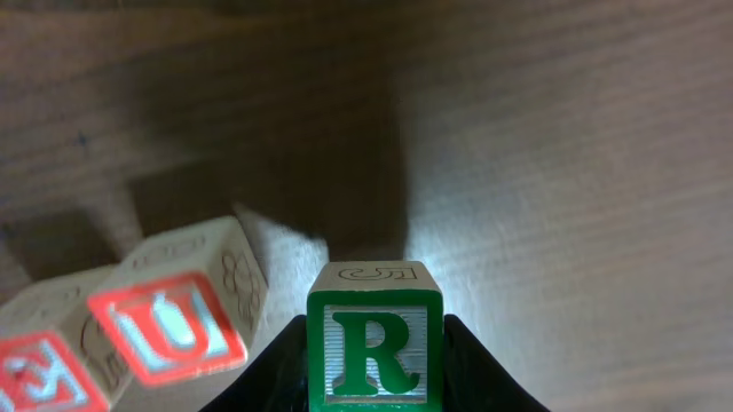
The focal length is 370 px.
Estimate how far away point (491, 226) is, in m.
0.120
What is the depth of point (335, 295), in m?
0.078
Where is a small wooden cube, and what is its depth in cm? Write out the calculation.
Position in the image: (375, 299)
Opposite edges: (307, 336), (442, 336)
Size in the image = 442 - 307 = 135 px
True size: about 2.9 cm
Depth = focal length * true size / size in the image = 370 * 2.9 / 135 = 7.9 cm
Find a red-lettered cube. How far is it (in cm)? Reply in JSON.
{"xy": [64, 373], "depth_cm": 9.3}
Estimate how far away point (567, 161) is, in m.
0.114
